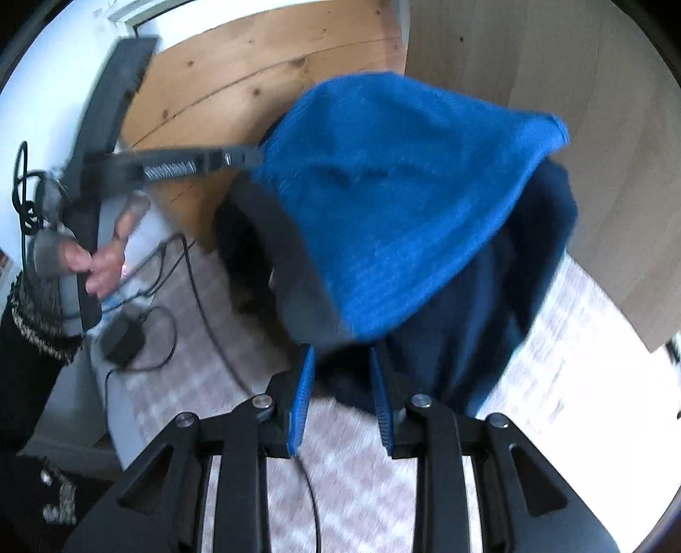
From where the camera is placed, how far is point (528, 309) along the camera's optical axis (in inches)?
4.86

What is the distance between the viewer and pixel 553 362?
20.2cm

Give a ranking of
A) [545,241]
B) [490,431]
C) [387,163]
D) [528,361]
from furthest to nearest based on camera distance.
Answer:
1. [528,361]
2. [387,163]
3. [545,241]
4. [490,431]

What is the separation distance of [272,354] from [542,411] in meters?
0.287

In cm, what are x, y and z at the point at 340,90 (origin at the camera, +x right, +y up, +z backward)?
(0.0, 16.8, -18.8)

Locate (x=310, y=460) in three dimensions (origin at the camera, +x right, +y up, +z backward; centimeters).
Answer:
(-2.6, -16.3, -19.5)

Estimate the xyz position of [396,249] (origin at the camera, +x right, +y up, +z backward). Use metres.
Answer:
(0.030, 0.017, -0.138)

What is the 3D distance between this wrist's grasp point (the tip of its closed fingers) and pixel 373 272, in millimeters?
45

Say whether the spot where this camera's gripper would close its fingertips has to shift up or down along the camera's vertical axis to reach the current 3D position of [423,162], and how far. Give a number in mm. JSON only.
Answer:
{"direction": "up", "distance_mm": 113}

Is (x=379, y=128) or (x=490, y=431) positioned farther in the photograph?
(x=379, y=128)

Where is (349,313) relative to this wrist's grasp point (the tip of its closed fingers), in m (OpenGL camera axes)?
(0.004, 0.019, -0.009)

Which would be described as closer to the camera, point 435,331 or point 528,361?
point 435,331

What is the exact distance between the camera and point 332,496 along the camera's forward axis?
173 mm

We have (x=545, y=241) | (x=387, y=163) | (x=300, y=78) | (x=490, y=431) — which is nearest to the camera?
(x=490, y=431)

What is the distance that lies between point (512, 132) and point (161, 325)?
1.382ft

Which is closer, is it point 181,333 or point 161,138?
point 161,138

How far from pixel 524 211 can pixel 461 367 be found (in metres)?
0.108

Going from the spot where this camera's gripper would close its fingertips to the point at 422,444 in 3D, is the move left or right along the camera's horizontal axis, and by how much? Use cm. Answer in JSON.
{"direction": "right", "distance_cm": 2.2}

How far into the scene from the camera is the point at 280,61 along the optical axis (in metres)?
0.231

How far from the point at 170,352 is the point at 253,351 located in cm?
11.8

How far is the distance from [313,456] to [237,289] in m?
0.206

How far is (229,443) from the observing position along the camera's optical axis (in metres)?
0.054

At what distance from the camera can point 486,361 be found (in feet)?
0.411

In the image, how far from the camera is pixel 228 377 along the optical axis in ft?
0.801

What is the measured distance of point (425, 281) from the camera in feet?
0.434

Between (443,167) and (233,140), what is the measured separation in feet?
0.753

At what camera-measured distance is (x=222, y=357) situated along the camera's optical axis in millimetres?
257
